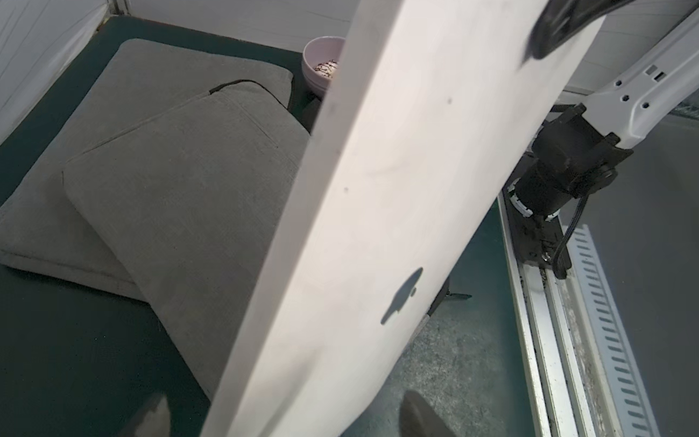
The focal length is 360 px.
What's the camera depth reading for the spot at x=30, y=23?
465 mm

What's the camera depth reading for the spot at x=227, y=103?
478 mm

What's the camera depth reading for the spot at x=635, y=69?
462 mm

What's the camera depth reading for the spot at x=533, y=260?
540 mm

What's the camera depth reading for the spot at x=693, y=17?
432 mm

